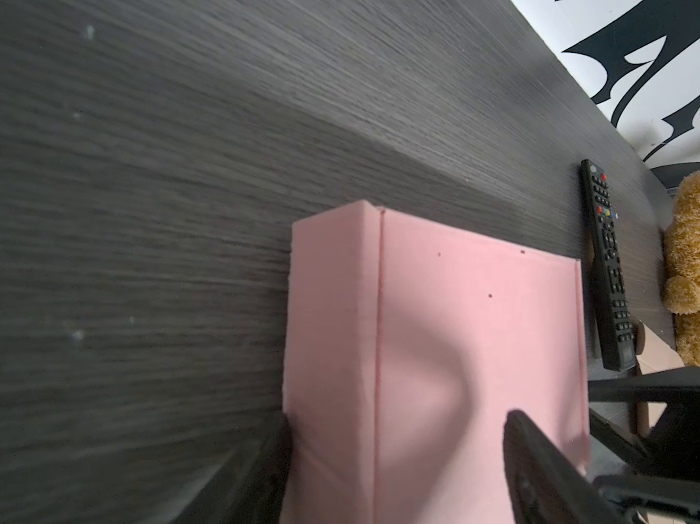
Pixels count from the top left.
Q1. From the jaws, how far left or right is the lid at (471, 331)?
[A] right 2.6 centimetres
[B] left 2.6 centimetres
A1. A

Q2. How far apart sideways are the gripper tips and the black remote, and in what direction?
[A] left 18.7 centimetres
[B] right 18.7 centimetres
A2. B

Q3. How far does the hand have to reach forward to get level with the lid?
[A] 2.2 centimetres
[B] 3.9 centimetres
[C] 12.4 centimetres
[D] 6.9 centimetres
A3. A

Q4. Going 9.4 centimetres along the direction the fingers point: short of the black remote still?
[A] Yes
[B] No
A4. A

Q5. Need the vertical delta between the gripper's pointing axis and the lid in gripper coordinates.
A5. up 1.7 centimetres

